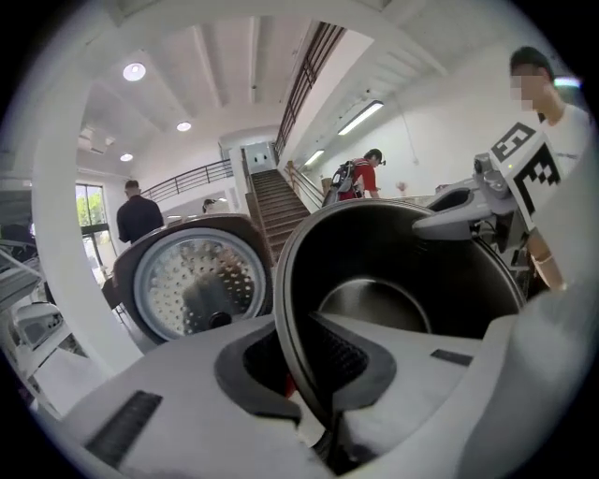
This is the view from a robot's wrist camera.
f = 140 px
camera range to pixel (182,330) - 19 centimeters.
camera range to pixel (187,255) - 19 centimeters.
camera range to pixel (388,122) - 184 centimeters.
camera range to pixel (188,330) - 19 centimeters.
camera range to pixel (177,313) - 18 centimeters.
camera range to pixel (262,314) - 28 centimeters.
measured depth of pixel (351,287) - 16 centimeters.
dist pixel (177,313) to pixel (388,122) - 334 centimeters.
